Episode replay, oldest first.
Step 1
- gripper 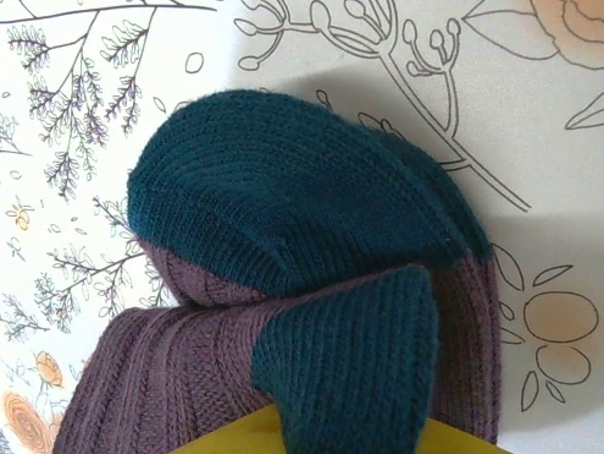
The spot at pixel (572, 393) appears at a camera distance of 9.0 centimetres.
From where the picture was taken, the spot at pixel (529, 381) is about 9.3 centimetres away.
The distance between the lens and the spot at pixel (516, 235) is 8.6 centimetres.
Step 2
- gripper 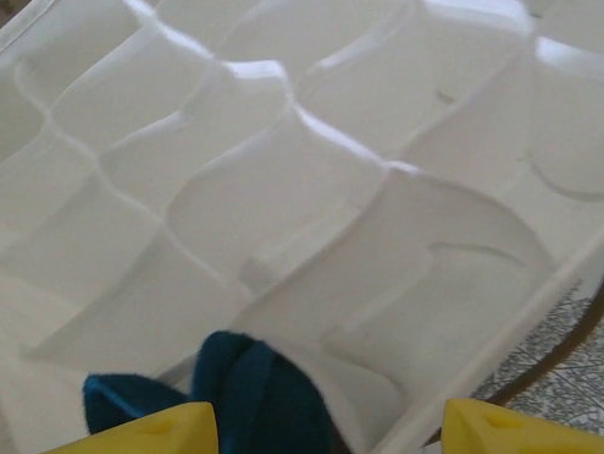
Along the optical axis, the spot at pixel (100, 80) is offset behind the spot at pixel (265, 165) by 5.1 centimetres.
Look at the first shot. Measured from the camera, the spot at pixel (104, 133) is 13.8 centimetres away.
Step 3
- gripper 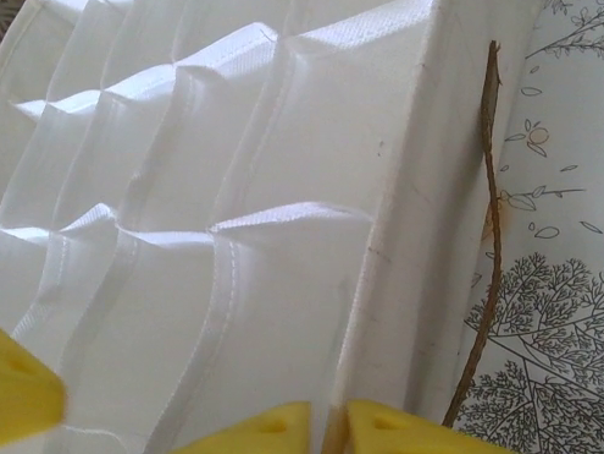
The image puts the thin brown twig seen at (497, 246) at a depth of 18.9 centimetres.
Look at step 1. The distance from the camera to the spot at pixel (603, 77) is 7.2 centimetres.
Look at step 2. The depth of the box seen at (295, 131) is 20.3 centimetres.
